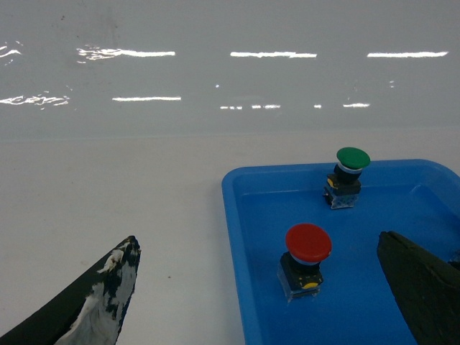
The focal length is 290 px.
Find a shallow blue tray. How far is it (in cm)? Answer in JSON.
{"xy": [407, 197], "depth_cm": 40.4}
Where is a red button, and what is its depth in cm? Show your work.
Location: (309, 244)
Edge pixels: (286, 243), (330, 243)
Apparent size = 330 − 286 = 44 px
Actual size ≈ 3.7 cm
Distance = focal length × actual size ÷ apparent size = 290 × 3.7 ÷ 44 = 24.4 cm
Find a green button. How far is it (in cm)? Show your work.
Location: (352, 157)
Edge pixels: (338, 158), (369, 158)
Apparent size = 369 − 338 = 31 px
Actual size ≈ 3.8 cm
Distance = focal length × actual size ÷ apparent size = 290 × 3.8 ÷ 31 = 35.5 cm
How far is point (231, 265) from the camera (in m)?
0.308
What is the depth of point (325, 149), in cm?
49.7
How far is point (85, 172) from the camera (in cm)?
41.9
